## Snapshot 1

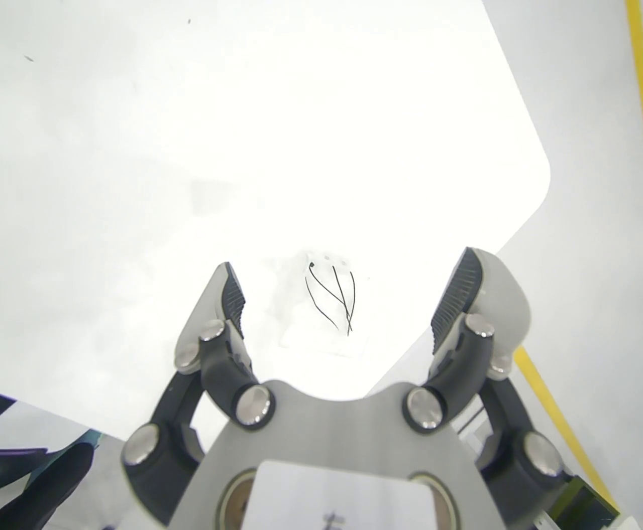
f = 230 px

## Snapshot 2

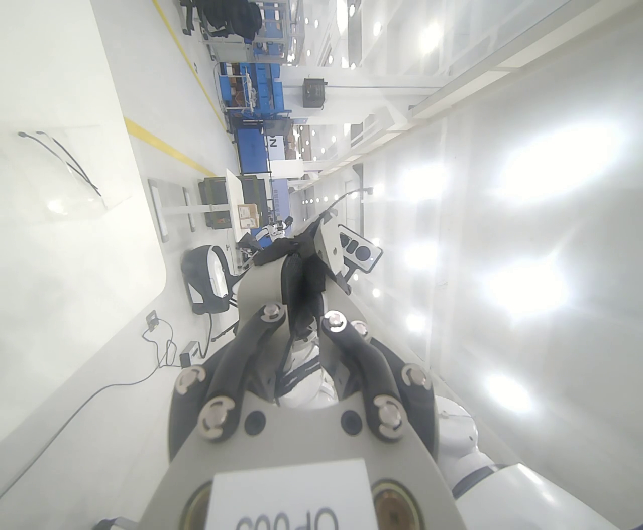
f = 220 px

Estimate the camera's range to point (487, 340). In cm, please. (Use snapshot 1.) It's roughly 7.3cm from the lens.
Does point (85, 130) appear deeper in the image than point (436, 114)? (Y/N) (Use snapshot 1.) N.
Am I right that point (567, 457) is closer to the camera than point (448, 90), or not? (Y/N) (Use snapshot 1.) N.
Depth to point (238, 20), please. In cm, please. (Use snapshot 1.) It's roughly 18.7cm from the lens.
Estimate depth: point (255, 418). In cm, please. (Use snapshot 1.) Depth: 5.3cm.
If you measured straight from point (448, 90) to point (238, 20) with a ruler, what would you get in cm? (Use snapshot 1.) It comes to 21.9cm.
